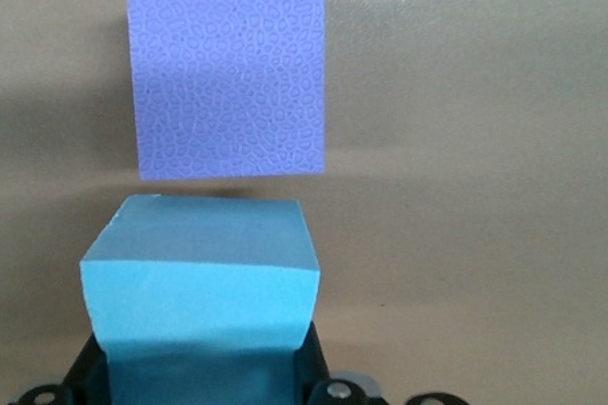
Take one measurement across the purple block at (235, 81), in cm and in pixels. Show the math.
True size ≈ 5.8 cm
Edge pixels: (134, 85), (323, 78)
Size in the image = √((323 − 134)² + (85 − 78)²) = 189 px
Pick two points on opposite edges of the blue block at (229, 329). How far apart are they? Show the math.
True size ≈ 5.7 cm
Edge pixels: (94, 328), (307, 330)
Size in the image = √((307 − 94)² + (330 − 328)²) = 213 px
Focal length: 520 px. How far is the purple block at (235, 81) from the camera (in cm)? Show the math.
Distance = focal length × true size ÷ size in the image = 520 × 5.8 ÷ 189 = 16.0 cm
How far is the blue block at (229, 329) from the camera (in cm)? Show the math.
Distance = focal length × true size ÷ size in the image = 520 × 5.7 ÷ 213 = 13.9 cm
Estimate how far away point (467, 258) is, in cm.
24.5
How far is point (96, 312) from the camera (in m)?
0.136
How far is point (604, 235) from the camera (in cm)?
24.4
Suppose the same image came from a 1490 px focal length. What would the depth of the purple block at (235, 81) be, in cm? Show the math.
Distance = focal length × true size ÷ size in the image = 1490 × 5.8 ÷ 189 = 45.7 cm
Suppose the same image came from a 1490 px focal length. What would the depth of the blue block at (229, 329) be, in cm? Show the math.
Distance = focal length × true size ÷ size in the image = 1490 × 5.7 ÷ 213 = 39.9 cm
